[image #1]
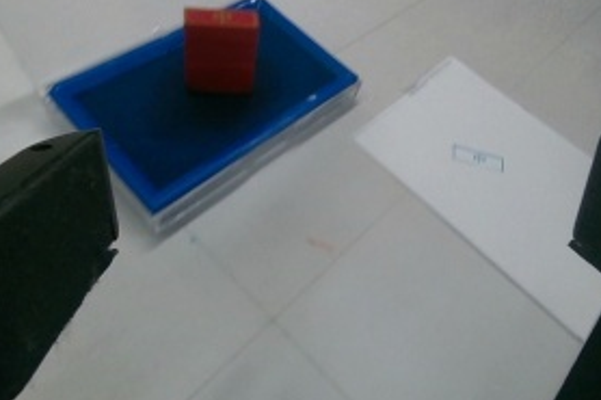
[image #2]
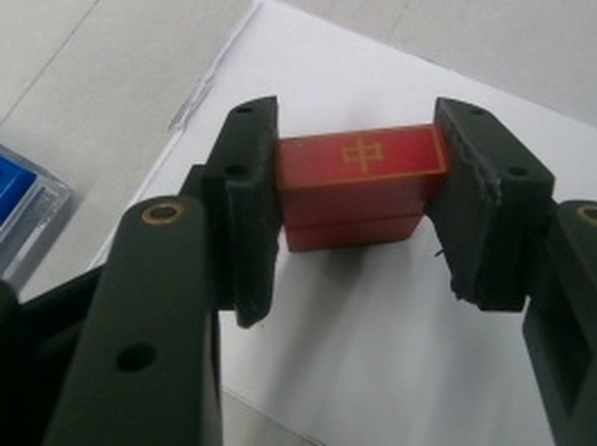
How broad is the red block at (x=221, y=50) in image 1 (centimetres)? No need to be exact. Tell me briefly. roughly 3 cm
